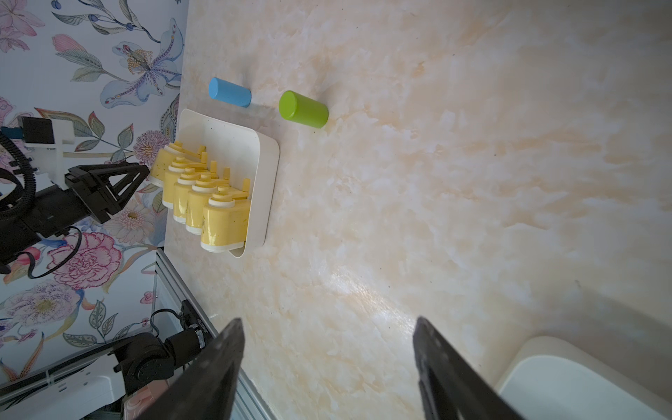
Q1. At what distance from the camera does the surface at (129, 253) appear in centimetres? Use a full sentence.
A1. The surface at (129, 253) sits 65.6 centimeters from the camera.

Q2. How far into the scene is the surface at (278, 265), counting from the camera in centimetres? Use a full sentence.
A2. The depth of the surface at (278, 265) is 36.6 centimeters.

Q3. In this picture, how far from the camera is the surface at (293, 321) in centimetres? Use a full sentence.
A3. The surface at (293, 321) appears at a camera distance of 35.1 centimeters.

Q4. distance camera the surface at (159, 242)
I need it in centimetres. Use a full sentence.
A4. The z-distance from the camera to the surface at (159, 242) is 70.3 centimeters.

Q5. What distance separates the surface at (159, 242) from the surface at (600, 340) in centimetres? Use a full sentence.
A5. The direct distance between the surface at (159, 242) and the surface at (600, 340) works out to 88.2 centimeters.

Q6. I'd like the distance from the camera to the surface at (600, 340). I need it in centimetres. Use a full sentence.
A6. The surface at (600, 340) sits 16.3 centimeters from the camera.

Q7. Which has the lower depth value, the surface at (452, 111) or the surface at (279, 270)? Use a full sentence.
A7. In the depth comparison of the surface at (452, 111) and the surface at (279, 270), the closer one is the surface at (452, 111).

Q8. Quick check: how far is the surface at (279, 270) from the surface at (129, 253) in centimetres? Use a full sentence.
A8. The estimated distance from the surface at (129, 253) to the surface at (279, 270) is 56.2 centimeters.

